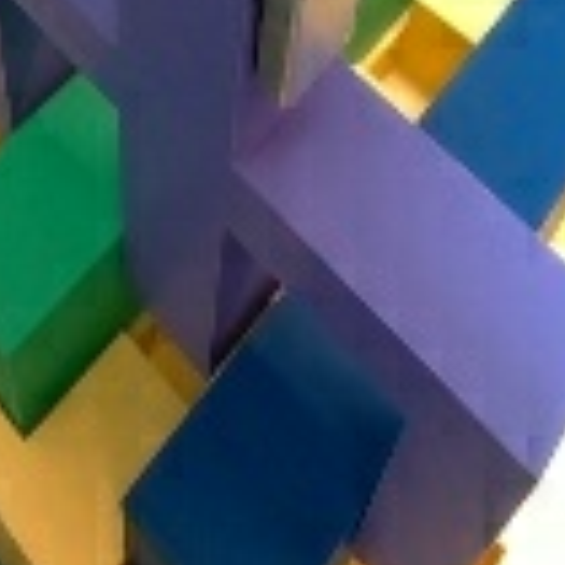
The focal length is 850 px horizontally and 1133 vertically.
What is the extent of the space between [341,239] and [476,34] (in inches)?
5.88

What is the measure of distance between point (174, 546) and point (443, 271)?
2.62 inches

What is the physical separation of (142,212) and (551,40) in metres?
0.127

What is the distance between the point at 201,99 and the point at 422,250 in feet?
0.142

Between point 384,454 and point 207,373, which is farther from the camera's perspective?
point 207,373

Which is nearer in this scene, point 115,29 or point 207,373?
point 115,29

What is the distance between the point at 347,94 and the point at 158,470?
6.9 centimetres

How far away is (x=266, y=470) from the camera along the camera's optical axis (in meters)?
0.180

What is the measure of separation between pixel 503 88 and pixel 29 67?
5.04 inches

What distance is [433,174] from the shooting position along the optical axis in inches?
6.25

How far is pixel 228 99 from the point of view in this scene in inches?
5.65

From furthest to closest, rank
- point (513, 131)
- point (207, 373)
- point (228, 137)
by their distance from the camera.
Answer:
point (513, 131) → point (207, 373) → point (228, 137)

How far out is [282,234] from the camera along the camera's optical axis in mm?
154

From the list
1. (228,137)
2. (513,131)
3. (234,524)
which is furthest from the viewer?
(513,131)

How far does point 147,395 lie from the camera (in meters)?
0.214

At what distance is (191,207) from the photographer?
17.2cm

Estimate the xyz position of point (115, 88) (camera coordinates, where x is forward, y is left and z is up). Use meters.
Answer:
(0.170, 0.035, 0.030)

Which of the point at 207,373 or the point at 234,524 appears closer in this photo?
the point at 234,524

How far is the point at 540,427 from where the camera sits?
0.467 feet

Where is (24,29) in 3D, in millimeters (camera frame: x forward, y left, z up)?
(204, 65, 48)

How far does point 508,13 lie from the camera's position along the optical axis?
0.247m

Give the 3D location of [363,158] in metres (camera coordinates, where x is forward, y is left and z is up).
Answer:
(0.159, -0.015, 0.017)

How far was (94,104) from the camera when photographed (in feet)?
0.708
